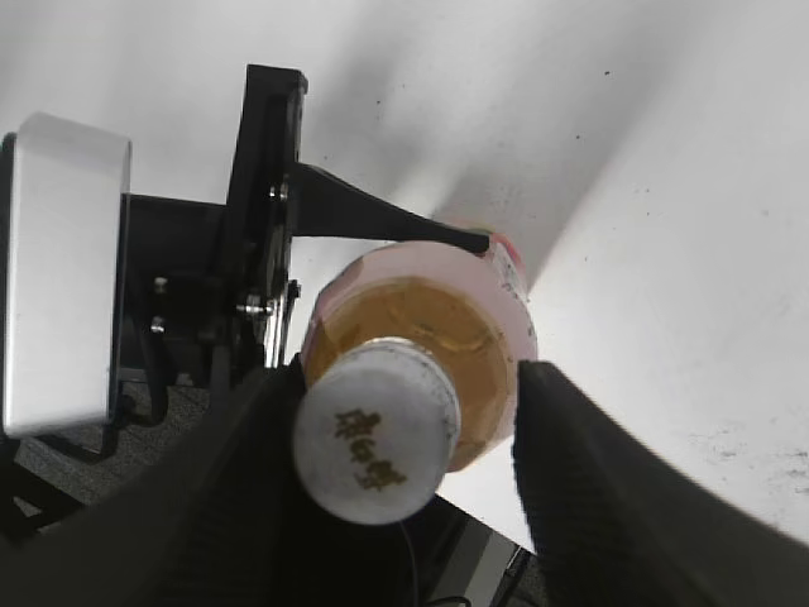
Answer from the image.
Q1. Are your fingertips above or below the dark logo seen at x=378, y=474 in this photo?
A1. Above.

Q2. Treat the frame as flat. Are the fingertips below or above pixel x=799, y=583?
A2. Above.

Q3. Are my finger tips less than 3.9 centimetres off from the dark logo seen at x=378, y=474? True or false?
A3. True.

